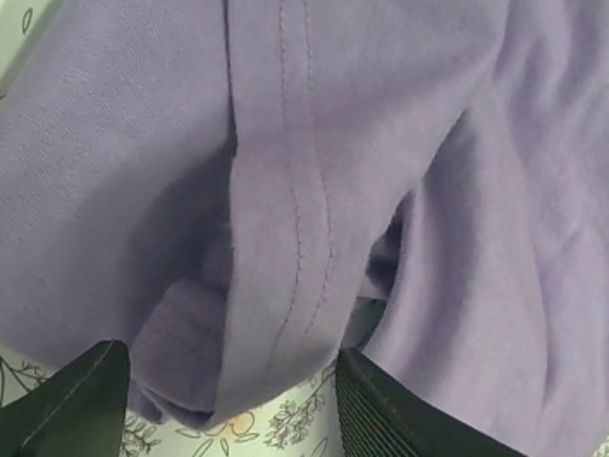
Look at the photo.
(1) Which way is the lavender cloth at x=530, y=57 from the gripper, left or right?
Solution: right
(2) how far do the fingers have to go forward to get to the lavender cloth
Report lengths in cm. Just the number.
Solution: 10.1
